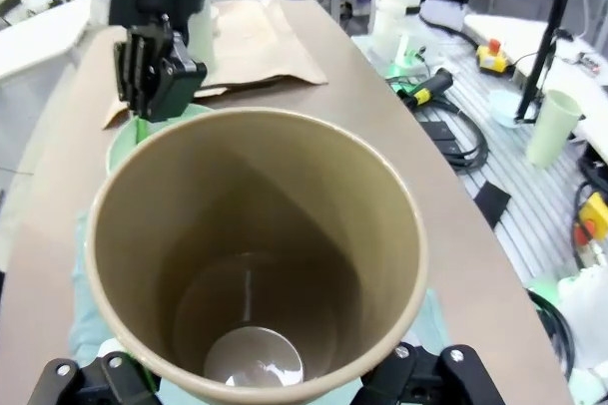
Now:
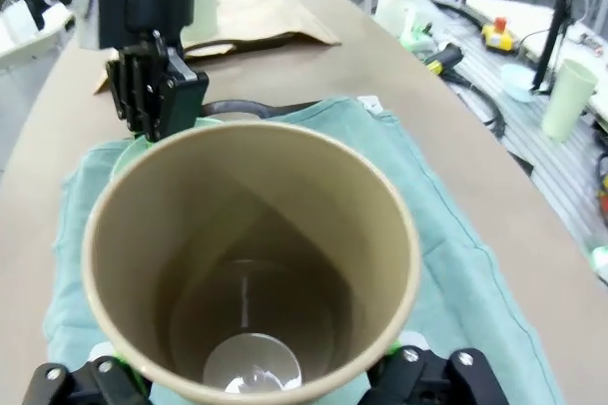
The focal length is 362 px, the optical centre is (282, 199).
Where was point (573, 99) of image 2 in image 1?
[556, 129]
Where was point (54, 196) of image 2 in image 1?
[71, 230]
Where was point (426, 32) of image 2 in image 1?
[419, 56]
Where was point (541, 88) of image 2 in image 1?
[526, 116]
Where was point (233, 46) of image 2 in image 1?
[227, 88]
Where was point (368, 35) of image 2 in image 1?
[355, 72]
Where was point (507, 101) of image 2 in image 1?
[494, 126]
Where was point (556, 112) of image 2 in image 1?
[539, 141]
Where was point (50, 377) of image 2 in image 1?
on the gripper
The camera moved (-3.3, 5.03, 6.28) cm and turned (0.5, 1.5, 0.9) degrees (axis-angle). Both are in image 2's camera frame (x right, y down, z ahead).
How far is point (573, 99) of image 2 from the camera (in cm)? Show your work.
Match in image 1: (556, 129)
Lens distortion: too large to triangulate
Depth ~ 50.9 cm
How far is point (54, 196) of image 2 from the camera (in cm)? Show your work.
Match in image 1: (71, 230)
Lens distortion: too large to triangulate
Depth ~ 33.2 cm
